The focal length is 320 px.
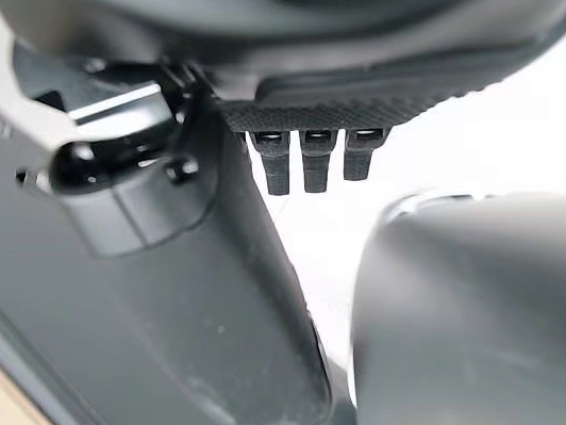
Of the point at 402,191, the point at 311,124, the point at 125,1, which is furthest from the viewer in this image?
the point at 402,191

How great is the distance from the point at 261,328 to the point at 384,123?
0.06 metres

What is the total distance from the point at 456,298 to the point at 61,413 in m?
0.37

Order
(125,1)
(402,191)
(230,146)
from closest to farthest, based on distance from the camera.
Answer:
(125,1) < (230,146) < (402,191)

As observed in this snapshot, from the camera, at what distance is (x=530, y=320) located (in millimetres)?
85

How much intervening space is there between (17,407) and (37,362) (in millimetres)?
43

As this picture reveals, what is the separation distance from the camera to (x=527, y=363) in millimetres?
76

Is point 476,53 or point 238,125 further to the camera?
point 238,125

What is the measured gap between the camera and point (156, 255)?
56 mm

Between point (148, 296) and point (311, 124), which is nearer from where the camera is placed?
point (148, 296)

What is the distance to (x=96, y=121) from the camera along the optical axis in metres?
0.05

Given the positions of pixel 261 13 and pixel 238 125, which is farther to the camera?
pixel 238 125

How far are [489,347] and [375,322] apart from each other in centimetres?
3.2

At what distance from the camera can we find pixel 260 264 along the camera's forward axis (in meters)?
0.07

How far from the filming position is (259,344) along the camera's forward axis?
0.242 ft

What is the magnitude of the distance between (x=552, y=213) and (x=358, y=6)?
0.08 m

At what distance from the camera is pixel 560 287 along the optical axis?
0.215 feet

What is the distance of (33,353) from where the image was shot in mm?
320

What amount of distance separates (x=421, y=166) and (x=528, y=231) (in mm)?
522

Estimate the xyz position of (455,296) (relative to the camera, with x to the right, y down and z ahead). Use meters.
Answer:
(0.039, 0.019, 0.073)

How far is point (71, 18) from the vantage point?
0.04 meters

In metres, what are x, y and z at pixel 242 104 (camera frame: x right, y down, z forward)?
(-0.009, -0.023, 0.068)

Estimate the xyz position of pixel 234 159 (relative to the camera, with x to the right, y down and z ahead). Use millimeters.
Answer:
(-10, -10, 63)
